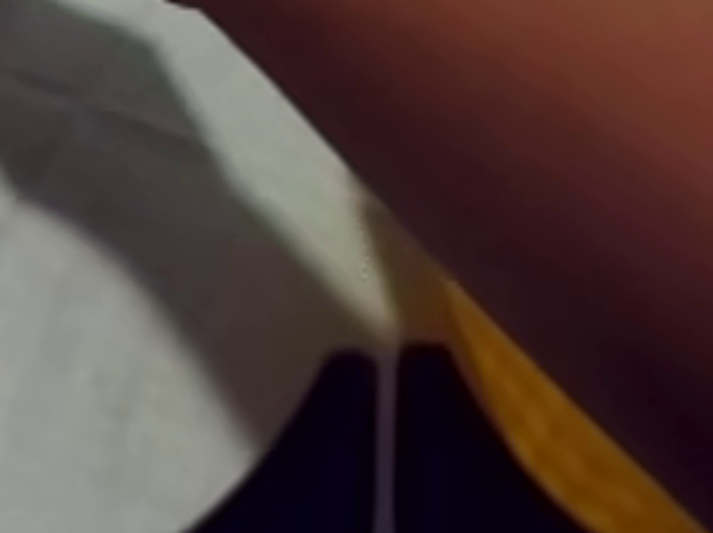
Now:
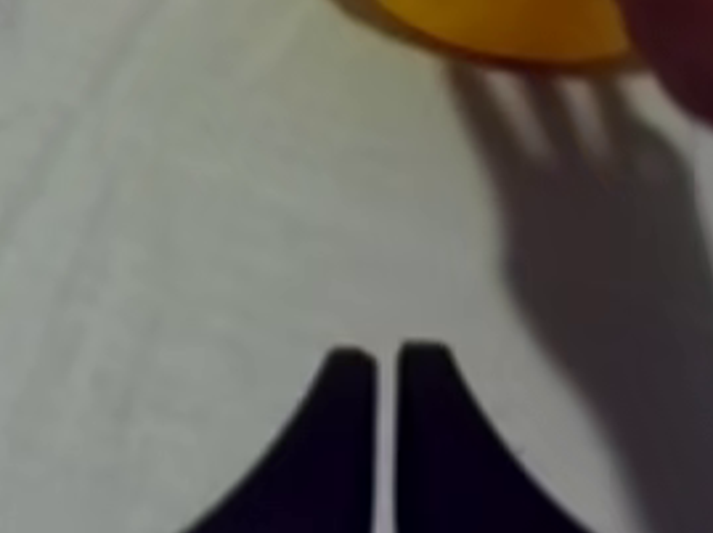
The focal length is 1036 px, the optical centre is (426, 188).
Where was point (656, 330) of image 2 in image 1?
hidden
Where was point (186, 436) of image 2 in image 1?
[184, 435]
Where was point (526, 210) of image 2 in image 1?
hidden
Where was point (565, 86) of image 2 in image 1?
hidden
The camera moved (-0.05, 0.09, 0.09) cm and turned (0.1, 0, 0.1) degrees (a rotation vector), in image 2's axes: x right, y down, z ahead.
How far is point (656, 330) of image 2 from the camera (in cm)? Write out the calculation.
Same point in image 1: hidden, so can't triangulate
Estimated depth ≈ 34.7 cm
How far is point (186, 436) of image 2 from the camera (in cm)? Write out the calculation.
Same point in image 1: (184, 435)
Lens distortion: too large to triangulate
Estimated depth ≈ 27.3 cm
